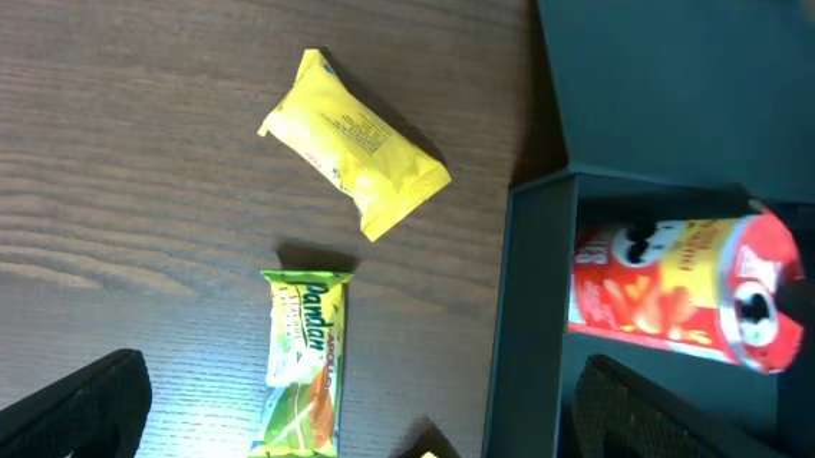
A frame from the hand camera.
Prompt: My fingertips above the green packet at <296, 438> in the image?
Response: yes

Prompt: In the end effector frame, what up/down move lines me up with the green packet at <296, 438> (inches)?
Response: down by 6.5

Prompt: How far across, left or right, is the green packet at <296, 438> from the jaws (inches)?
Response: left by 1.4

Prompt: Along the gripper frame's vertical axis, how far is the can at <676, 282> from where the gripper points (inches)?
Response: down by 2.0

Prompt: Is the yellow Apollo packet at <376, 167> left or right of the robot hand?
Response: right

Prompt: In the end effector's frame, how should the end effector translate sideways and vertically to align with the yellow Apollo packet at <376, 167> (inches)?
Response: right by 0.4, down by 1.0

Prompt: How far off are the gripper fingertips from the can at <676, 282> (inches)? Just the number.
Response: 7.3

